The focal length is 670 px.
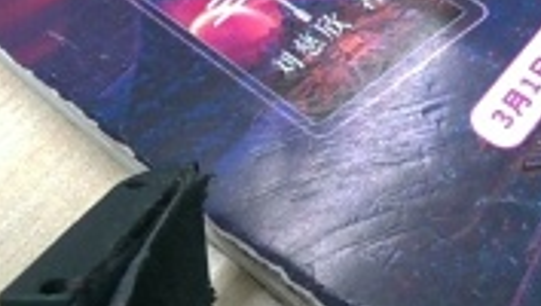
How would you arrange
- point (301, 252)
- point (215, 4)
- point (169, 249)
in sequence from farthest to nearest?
point (215, 4)
point (301, 252)
point (169, 249)

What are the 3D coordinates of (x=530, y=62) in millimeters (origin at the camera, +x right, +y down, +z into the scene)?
(47, -16, 113)

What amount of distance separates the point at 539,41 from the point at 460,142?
0.086ft

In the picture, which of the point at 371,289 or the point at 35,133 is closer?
the point at 371,289

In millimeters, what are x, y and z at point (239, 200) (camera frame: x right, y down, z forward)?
(-4, 8, 110)

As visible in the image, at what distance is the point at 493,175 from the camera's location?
4.13 inches

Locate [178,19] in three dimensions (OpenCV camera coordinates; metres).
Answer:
(-0.016, -0.025, 0.130)

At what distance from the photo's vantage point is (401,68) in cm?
11.7

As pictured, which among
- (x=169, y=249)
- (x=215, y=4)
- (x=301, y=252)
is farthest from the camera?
(x=215, y=4)

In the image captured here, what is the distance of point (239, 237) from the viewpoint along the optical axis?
108mm

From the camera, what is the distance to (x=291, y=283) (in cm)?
10.3

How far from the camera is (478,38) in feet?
0.385

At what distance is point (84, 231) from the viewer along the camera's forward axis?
3.04 inches

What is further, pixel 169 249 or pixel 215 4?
pixel 215 4

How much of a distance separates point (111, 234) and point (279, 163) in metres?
0.042

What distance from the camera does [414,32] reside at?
0.395 ft

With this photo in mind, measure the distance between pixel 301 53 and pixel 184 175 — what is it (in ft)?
0.135

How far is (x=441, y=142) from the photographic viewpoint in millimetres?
109

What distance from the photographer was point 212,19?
12.9 centimetres

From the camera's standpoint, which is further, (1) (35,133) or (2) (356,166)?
(1) (35,133)

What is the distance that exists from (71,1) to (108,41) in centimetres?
1.3
